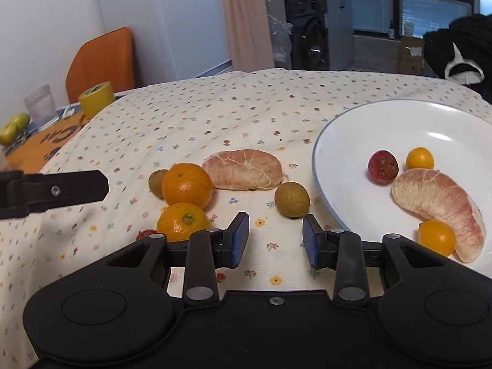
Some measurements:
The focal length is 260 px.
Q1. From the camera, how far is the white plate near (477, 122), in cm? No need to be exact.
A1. 21 cm.

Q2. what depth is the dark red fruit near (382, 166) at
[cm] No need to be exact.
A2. 19 cm.

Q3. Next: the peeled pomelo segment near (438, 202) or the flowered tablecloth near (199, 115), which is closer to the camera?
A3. The peeled pomelo segment.

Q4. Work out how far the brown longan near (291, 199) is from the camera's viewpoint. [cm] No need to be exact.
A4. 18 cm.

